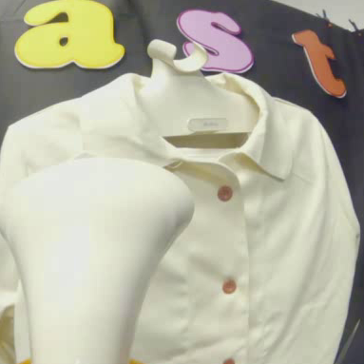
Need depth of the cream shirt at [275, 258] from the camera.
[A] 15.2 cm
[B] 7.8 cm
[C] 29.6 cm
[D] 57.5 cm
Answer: [C] 29.6 cm
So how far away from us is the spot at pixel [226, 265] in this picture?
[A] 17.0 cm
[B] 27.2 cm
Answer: [B] 27.2 cm
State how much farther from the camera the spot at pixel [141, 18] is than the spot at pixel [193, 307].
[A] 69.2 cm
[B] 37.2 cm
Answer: [B] 37.2 cm
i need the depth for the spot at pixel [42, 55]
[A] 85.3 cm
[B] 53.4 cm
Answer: [B] 53.4 cm
